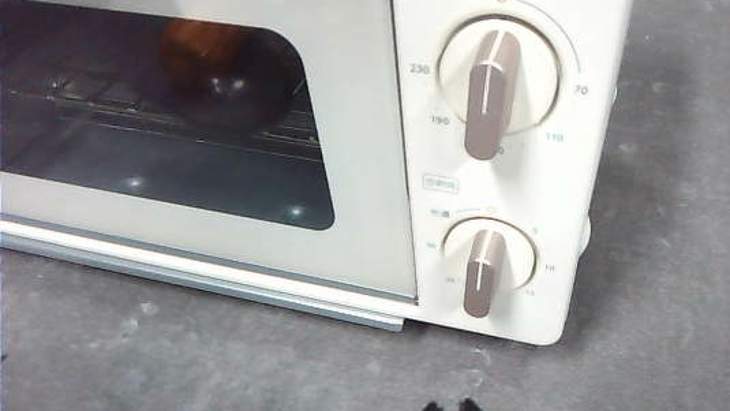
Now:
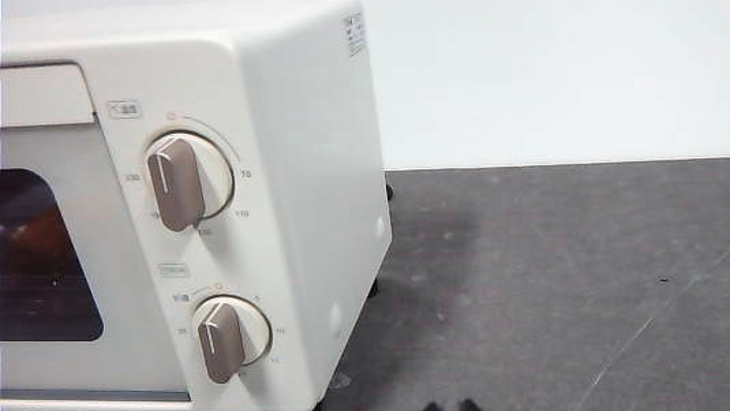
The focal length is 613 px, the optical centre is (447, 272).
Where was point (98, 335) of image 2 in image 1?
[328, 226]
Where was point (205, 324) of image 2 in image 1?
[478, 261]
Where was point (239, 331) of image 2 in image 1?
[503, 262]
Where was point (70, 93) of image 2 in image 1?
out of view
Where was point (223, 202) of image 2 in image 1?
[535, 119]
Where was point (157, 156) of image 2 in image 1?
[488, 67]
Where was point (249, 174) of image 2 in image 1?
[585, 90]
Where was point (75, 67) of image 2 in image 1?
out of view
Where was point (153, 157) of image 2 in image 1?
[481, 67]
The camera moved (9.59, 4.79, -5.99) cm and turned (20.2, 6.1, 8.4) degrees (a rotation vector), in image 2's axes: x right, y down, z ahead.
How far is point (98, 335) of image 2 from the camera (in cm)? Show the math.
Match in image 1: (328, 226)
Lens distortion: small
Without the rotation = (328, 226) rotated by (-20.2, -6.1, -8.4) degrees = (262, 473)
Parallax in x = 262 - 98 = 164 px
Pixels from centre = 262 - 447 = -185 px
Depth = (focal length · move right - pixels from centre · move ahead) / parallax = (613 · 9.59 - (-185) · (-5.99)) / 164 = (5878.67 - 1108.15) / 164 = 4770.52 / 164 = 29.1 cm
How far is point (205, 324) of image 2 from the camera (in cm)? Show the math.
Match in image 1: (478, 261)
Lens distortion: small
Without the rotation = (478, 261) rotated by (-20.2, -6.1, -8.4) degrees = (427, 485)
Parallax in x = 427 - 205 = 222 px
Pixels from centre = 427 - 447 = -20 px
Depth = (focal length · move right - pixels from centre · move ahead) / parallax = (613 · 9.59 - (-20) · (-5.99)) / 222 = (5878.67 - 119.8) / 222 = 5758.87 / 222 = 25.9 cm
